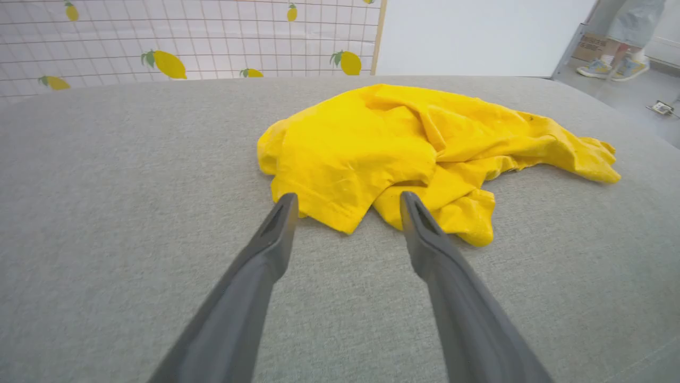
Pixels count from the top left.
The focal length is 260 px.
### Can you estimate how far the spot at (152,337) is from the spot at (486,224)?
a. 36.2 centimetres b. 24.1 centimetres
b

### Nearer to camera: the spot at (486,224), or the spot at (291,289)?
a. the spot at (291,289) b. the spot at (486,224)
a

### What's the as-the-crow-flies distance from the spot at (177,285) to the spot at (142,333)?
a. 7.7 centimetres b. 4.9 centimetres c. 3.1 centimetres
c

### Depth reading at the spot at (152,337)?
a. 23.3 centimetres b. 36.9 centimetres c. 14.7 centimetres d. 58.4 centimetres
c

### Q: distance between the spot at (544,144) and the spot at (291,289)?
a. 28.1 centimetres b. 12.8 centimetres c. 134.4 centimetres d. 61.4 centimetres
a

### From the camera's point of view, which is nearer: the spot at (140,193) or the spot at (177,285)?
a. the spot at (177,285) b. the spot at (140,193)
a

### Between the spot at (142,333) and the spot at (544,144), which is further from where the shot was taken?
a. the spot at (544,144) b. the spot at (142,333)
a

